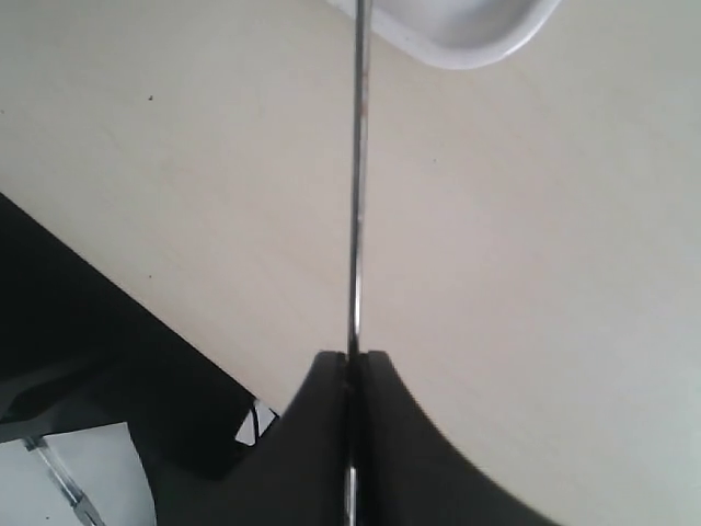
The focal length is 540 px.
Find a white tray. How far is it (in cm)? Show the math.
Location: (446, 33)
Edge pixels: (379, 34), (533, 34)
Apparent span = 533 - 379 = 154 px
True span ~ 5.2 cm
Depth = focal length * true span / apparent span = 540 * 5.2 / 154 = 18.2 cm
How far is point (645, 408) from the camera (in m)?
0.228
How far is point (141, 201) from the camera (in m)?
0.243
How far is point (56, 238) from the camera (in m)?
0.259
